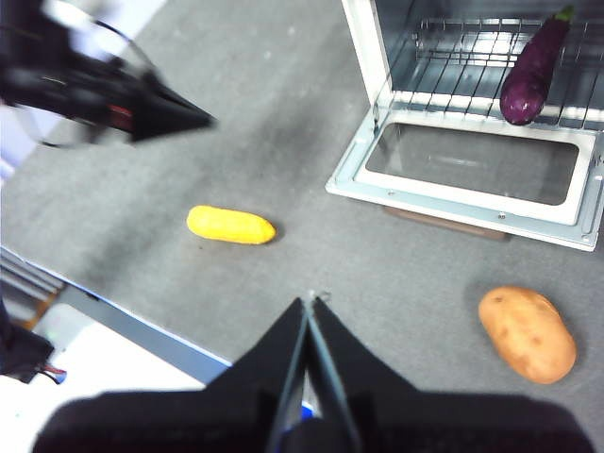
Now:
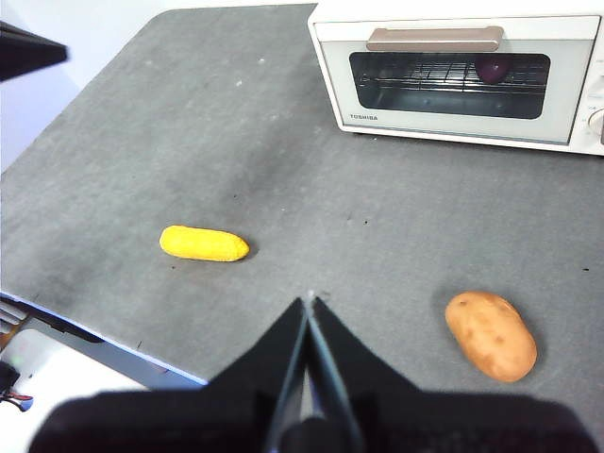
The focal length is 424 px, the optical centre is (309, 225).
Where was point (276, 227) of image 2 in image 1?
[304, 210]
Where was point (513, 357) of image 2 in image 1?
[551, 359]
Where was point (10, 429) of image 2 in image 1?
[44, 400]
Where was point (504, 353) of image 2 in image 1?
[541, 354]
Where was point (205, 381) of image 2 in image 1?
[231, 364]
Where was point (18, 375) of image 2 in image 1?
[52, 348]
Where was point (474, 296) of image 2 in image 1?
[510, 292]
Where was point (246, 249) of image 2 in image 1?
[273, 232]
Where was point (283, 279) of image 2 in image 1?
[310, 264]
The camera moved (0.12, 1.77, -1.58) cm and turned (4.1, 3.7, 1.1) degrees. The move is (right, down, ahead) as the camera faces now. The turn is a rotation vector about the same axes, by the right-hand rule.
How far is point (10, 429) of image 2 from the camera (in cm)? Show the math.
Match in image 1: (44, 400)
Lens distortion: small
With the camera's turn undone = (44, 400) rotated by (-4.1, -3.7, -1.1) degrees = (-2, 451)
Disparity in y = 451 − 429 = 22 px
Pixels from centre = 451 − 225 = 226 px
Depth = (focal length × move down − pixels from centre × move ahead) ÷ disparity = (424 × 1.77 − 226 × (-1.58)) ÷ 22 = (750.48 − (-357.08)) ÷ 22 = 1107.56 ÷ 22 = 50.3 cm
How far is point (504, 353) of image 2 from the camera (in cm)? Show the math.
Match in image 1: (541, 354)
Lens distortion: small
With the camera's turn undone = (541, 354) rotated by (-4.1, -3.7, -1.1) degrees = (514, 379)
Disparity in y = 379 − 353 = 26 px
Pixels from centre = 379 − 225 = 154 px
Depth = (focal length × move down − pixels from centre × move ahead) ÷ disparity = (424 × 1.77 − 154 × (-1.58)) ÷ 26 = (750.48 − (-243.32)) ÷ 26 = 993.8 ÷ 26 = 38.2 cm
